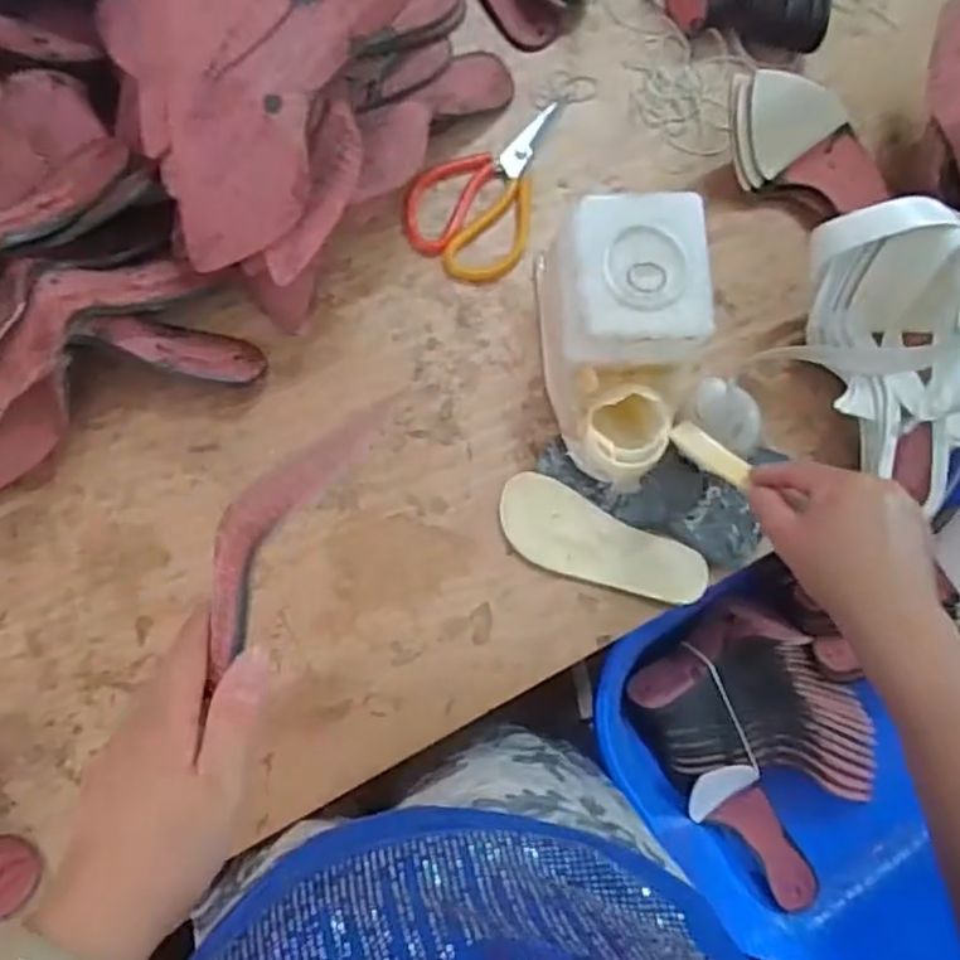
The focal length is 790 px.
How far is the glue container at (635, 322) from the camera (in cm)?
62.5
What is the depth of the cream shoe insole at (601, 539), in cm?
65.6
